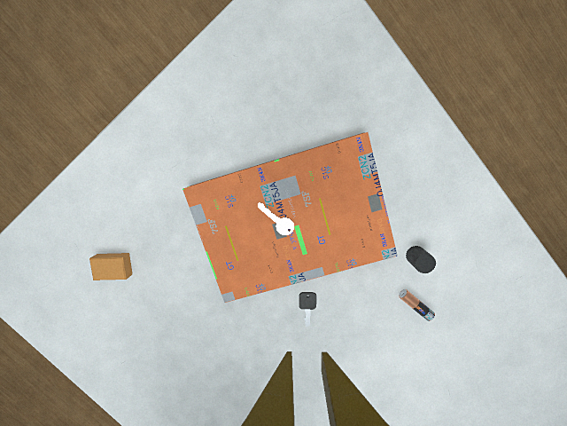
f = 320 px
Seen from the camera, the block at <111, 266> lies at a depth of 39.7 centimeters.
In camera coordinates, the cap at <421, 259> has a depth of 37.3 centimeters.
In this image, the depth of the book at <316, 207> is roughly 37.5 centimeters.
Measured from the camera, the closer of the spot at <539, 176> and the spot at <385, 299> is the spot at <385, 299>.
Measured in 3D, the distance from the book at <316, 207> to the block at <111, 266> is 26.6 centimeters.
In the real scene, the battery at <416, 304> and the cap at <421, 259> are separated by 7.0 centimeters, point to point.
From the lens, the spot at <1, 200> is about 123.3 centimeters away.
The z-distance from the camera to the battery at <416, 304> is 40.4 centimeters.
